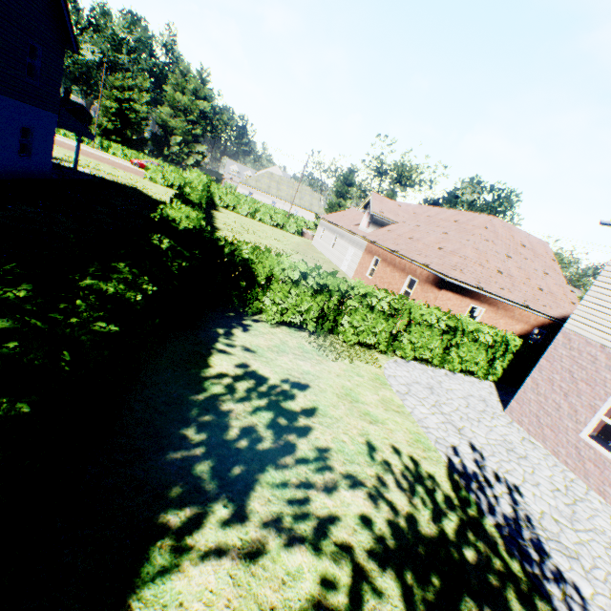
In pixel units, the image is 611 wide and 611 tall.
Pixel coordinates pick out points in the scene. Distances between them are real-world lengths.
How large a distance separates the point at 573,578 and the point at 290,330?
8.24 metres

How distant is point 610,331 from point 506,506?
6.23 meters

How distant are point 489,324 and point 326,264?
46.3 feet

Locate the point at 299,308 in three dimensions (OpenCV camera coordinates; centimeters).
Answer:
(-20, 11, 1007)

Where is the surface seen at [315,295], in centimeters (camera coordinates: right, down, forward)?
(34, -34, 1021)

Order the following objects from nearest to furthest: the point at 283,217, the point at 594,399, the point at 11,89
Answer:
the point at 594,399, the point at 11,89, the point at 283,217

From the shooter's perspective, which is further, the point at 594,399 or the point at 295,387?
the point at 594,399

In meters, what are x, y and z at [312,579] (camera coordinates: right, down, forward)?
(0.09, 3.32, 3.70)

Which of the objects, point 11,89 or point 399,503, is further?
point 11,89

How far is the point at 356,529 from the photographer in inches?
179

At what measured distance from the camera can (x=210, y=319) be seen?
9031mm

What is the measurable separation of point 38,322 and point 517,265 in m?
21.9

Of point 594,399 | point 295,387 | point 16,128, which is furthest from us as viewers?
point 16,128

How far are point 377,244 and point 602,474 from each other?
1714 cm

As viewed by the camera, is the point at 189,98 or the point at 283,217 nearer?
the point at 283,217

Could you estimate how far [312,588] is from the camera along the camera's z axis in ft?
11.9

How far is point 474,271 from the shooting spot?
1602 centimetres

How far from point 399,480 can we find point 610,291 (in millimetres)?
8726

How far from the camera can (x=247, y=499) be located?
432 cm

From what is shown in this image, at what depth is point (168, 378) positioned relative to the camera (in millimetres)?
6012

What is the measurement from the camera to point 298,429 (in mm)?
6074

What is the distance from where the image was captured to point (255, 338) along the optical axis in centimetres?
898

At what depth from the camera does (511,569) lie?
4.91m
